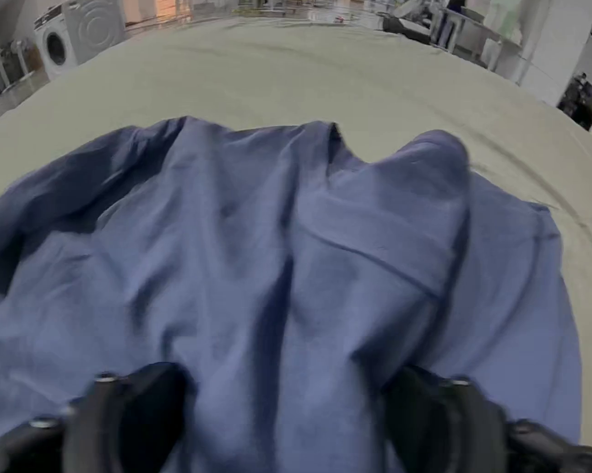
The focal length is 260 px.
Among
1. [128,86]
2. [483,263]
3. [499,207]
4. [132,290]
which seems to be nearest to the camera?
[132,290]

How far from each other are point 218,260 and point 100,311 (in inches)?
3.34

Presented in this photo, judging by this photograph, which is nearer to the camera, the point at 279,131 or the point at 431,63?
the point at 279,131

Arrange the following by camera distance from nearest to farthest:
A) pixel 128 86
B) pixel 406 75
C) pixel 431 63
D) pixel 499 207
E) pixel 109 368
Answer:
pixel 109 368
pixel 499 207
pixel 128 86
pixel 406 75
pixel 431 63

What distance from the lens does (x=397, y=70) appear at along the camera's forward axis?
1.071 ft

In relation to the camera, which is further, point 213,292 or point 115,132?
point 115,132

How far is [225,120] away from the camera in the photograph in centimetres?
19.3

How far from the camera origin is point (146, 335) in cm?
12.2

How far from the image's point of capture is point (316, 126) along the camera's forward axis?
0.668ft

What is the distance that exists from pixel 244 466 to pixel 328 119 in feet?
0.771

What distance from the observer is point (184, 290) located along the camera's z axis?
0.136 meters

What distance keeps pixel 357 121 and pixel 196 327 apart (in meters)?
0.195

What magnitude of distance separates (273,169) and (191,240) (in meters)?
0.077

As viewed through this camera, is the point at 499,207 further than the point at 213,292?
Yes

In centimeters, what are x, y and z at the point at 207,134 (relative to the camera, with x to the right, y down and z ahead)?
(-7.3, -8.7, 20.1)

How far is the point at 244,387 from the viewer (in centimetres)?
10.1

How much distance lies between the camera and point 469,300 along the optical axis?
0.144 metres

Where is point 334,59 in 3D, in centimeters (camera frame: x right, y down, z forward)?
(5.9, -25.9, 32.3)

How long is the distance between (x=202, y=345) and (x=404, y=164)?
15.4cm

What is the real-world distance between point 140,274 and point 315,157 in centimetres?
14.5

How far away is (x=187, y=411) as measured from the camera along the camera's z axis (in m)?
0.100

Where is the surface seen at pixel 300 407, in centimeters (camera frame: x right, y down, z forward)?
(0.3, 7.8, 10.2)

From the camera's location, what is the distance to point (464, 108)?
0.897 ft
